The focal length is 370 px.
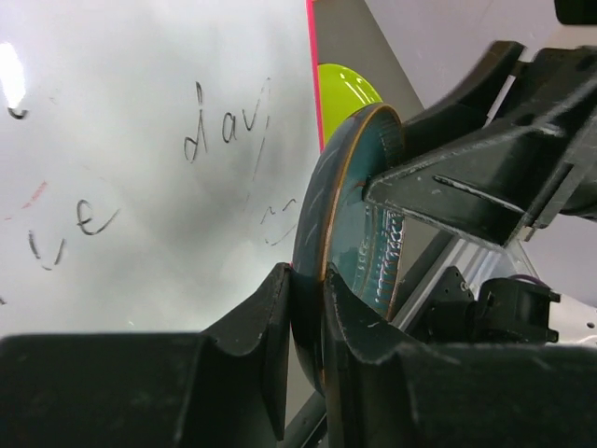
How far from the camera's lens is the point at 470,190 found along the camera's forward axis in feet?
0.60

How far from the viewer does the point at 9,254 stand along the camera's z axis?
163mm

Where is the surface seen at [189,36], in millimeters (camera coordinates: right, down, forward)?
(-62, -102, 197)

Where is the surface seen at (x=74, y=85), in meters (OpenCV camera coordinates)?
(-0.103, -0.062, 0.161)

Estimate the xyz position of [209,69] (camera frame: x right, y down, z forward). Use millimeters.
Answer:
(-55, -91, 214)

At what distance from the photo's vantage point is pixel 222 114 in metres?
0.23

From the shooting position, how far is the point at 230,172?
10.05 inches

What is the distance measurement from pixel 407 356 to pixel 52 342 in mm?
33

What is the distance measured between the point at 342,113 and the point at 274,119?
0.23 meters

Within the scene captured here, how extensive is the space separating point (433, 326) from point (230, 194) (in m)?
0.35

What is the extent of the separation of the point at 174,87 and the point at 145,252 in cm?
9.8

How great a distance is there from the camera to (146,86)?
0.19 m

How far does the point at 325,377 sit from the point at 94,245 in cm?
14.9

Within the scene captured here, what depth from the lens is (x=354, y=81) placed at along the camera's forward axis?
482 mm

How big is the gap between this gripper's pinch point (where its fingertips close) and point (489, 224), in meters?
0.11

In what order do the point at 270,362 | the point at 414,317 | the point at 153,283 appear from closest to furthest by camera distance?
1. the point at 270,362
2. the point at 153,283
3. the point at 414,317

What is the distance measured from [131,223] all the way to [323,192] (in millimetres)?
136

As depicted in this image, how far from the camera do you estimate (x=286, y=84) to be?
270mm

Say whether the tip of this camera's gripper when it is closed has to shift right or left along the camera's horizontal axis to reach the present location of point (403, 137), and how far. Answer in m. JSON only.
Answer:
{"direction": "right", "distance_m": 0.054}

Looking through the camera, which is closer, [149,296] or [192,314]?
[149,296]

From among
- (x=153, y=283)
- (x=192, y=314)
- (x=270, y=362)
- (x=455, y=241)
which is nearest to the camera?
(x=270, y=362)

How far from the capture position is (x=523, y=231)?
186 millimetres

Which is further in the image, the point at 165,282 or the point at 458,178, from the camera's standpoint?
the point at 165,282

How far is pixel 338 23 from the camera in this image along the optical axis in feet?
1.74

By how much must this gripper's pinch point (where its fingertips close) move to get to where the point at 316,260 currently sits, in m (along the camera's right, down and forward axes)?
(0.003, -0.008, -0.033)

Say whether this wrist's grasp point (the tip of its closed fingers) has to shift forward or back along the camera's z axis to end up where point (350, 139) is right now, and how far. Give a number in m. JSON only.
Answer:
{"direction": "back", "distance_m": 0.019}
